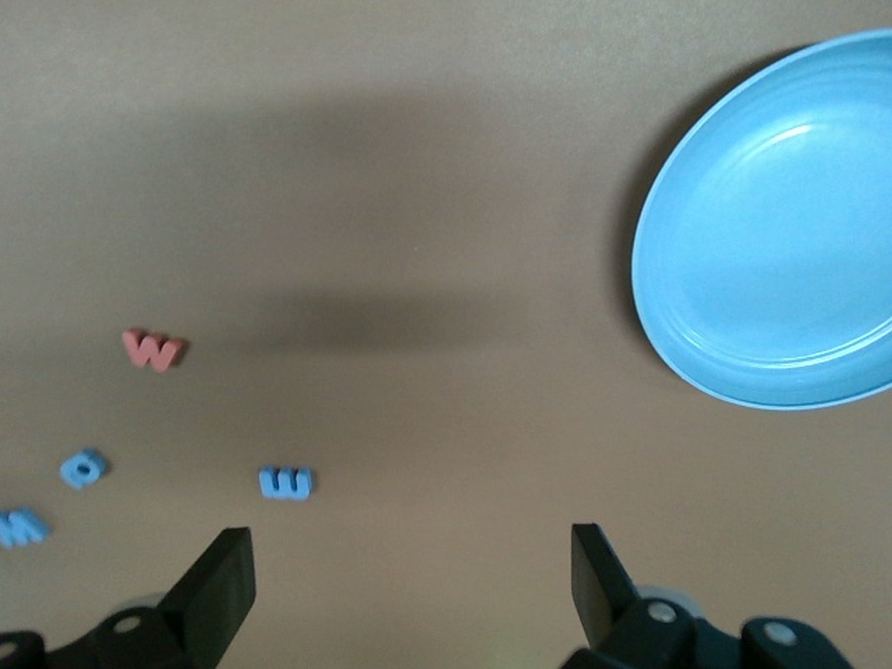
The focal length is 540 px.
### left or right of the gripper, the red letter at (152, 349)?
Left

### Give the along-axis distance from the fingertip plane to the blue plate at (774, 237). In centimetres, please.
Around 14 centimetres

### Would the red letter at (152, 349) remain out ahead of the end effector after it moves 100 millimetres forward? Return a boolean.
True

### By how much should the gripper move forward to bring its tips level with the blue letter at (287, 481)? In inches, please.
Around 9 inches

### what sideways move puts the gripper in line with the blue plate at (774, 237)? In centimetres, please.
Right by 19 centimetres

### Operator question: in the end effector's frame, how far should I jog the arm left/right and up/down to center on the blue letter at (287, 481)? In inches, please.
Left by 4 inches and down by 3 inches

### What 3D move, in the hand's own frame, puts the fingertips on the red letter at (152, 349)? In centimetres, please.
Left by 18 centimetres, up by 3 centimetres and forward by 19 centimetres

